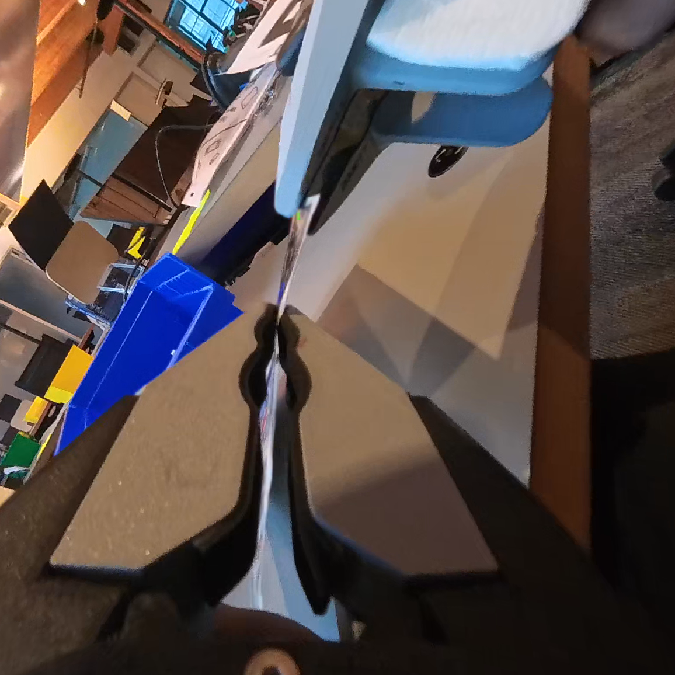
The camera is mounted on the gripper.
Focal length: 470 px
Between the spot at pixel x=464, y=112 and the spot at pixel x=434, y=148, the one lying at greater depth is the spot at pixel x=434, y=148.
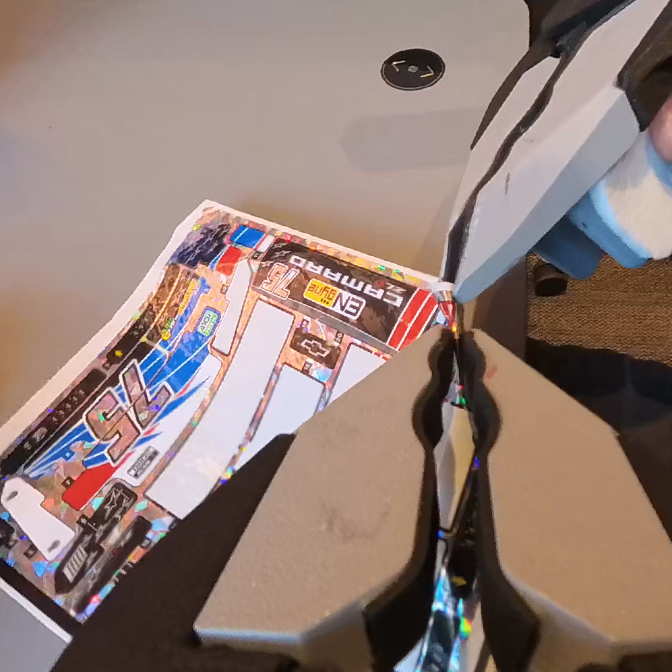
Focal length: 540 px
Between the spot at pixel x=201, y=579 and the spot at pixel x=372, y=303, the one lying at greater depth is the spot at pixel x=372, y=303.
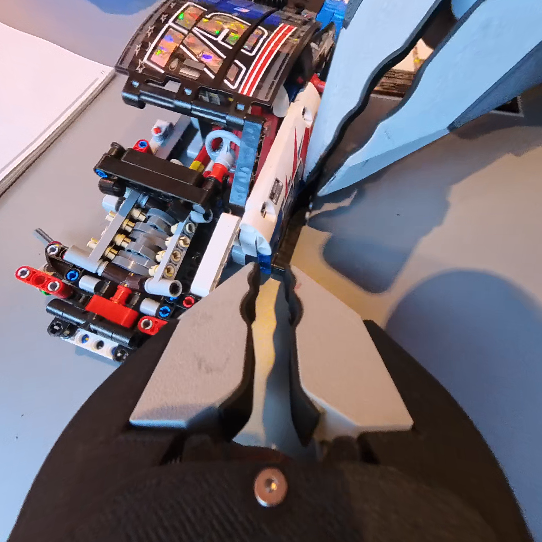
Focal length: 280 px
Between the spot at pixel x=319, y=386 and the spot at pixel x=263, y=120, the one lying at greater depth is the spot at pixel x=263, y=120.
